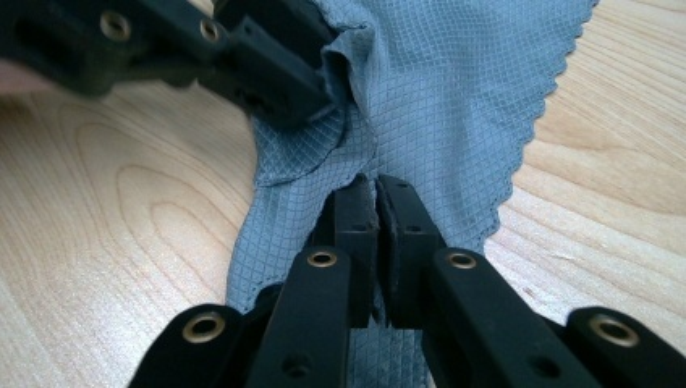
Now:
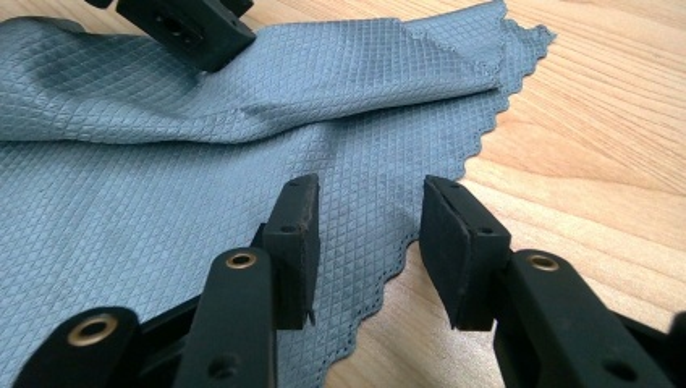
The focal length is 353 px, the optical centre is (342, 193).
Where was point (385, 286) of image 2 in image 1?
hidden
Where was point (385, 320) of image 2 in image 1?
hidden
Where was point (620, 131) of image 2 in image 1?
out of view
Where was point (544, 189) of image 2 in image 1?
[653, 226]
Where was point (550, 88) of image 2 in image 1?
[657, 111]
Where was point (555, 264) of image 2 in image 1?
on the gripper
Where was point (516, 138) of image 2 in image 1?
[620, 166]
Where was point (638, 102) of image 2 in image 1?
out of view
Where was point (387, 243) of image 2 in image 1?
hidden
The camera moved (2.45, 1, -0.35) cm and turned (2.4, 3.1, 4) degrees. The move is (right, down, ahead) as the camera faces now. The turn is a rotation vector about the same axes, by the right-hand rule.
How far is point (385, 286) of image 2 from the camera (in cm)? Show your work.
Match in image 1: hidden, so can't triangulate
Depth by eye ≈ 10.3 cm
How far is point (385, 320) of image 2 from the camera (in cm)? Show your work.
Match in image 1: hidden, so can't triangulate
Depth by eye ≈ 9.8 cm
